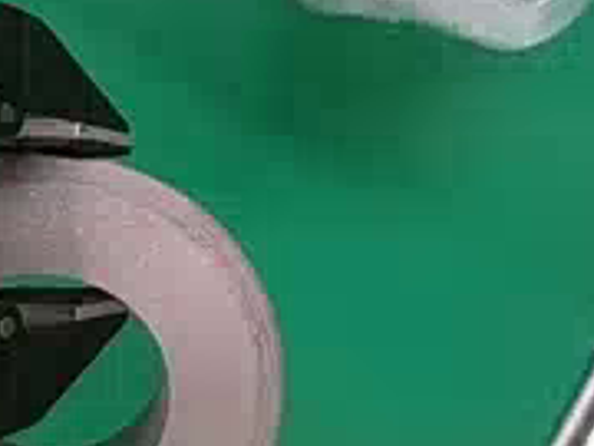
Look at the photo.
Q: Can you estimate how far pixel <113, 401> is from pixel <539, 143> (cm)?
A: 27.7 cm.
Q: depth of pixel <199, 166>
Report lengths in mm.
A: 341 mm.
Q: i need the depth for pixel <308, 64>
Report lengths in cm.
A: 34.8 cm.
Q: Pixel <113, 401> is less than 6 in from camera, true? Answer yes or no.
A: No.
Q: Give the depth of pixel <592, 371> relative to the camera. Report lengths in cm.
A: 49.5 cm.
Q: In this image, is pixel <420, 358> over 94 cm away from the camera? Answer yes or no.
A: No.
